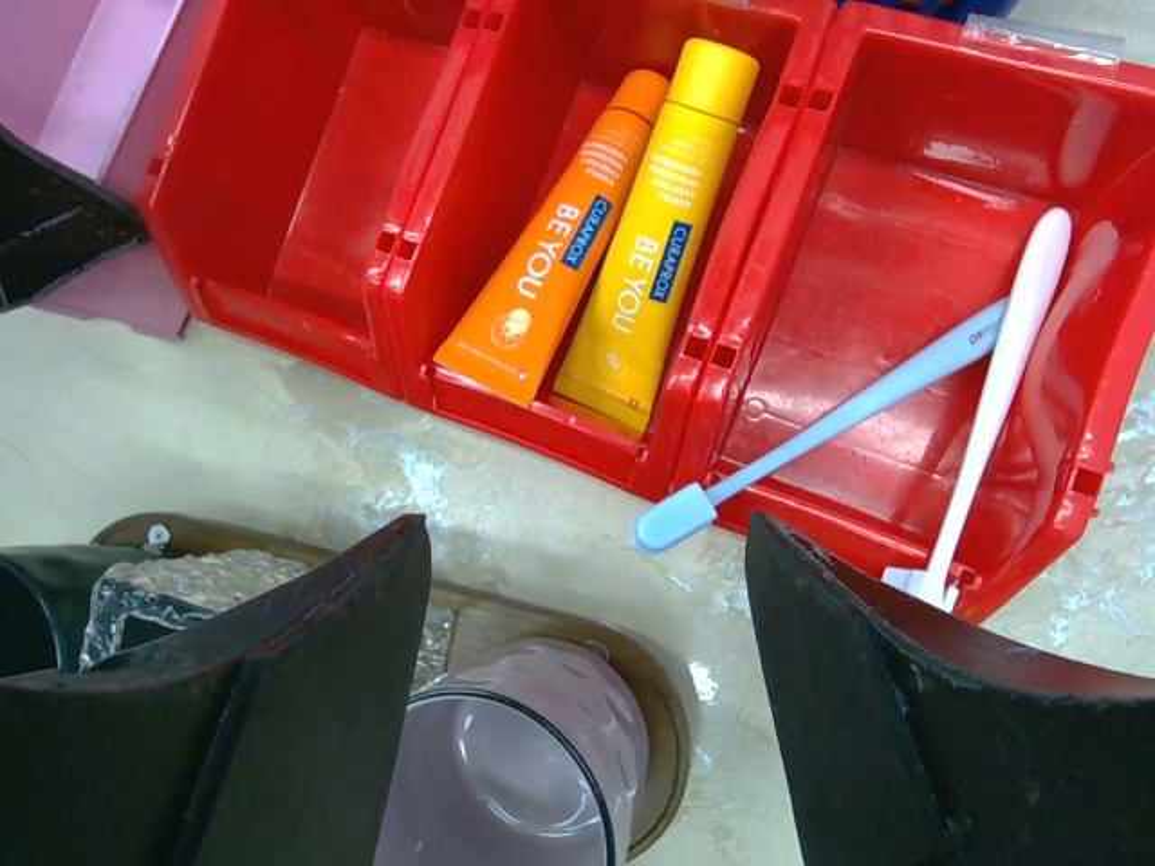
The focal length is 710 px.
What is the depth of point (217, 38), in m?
0.284
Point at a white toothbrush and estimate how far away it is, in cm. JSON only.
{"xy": [1044, 257], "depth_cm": 26.6}
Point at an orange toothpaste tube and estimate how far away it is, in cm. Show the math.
Pixel: (502, 343)
Edge pixels: (480, 385), (637, 71)
Size in the image = sqrt((637 - 480)^2 + (385 - 71)^2) = 351 px
True size ≈ 14.2 cm
Distance from the camera = focal length * true size / size in the image = 710 * 14.2 / 351 = 28.7 cm
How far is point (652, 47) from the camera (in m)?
0.267
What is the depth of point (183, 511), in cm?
36.4
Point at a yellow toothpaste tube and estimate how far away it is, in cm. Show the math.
Pixel: (610, 370)
Edge pixels: (621, 221), (698, 246)
Size in the image = sqrt((698 - 621)^2 + (246 - 221)^2) = 81 px
True size ≈ 3.1 cm
Distance from the camera = focal length * true size / size in the image = 710 * 3.1 / 81 = 27.2 cm
